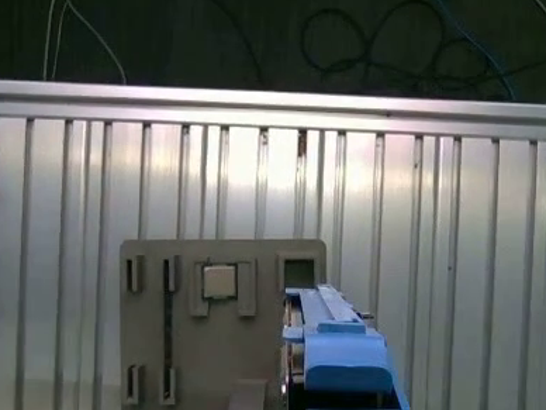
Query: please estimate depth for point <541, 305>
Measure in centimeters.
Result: 56.3 centimeters.
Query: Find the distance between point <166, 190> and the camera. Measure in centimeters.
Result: 57.9 centimeters.
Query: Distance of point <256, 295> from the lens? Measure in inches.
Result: 22.0 inches.
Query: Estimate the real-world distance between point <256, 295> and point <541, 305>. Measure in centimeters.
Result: 29.5 centimeters.
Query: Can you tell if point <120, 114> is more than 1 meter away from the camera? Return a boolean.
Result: False
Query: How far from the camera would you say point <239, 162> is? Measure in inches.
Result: 22.8 inches.
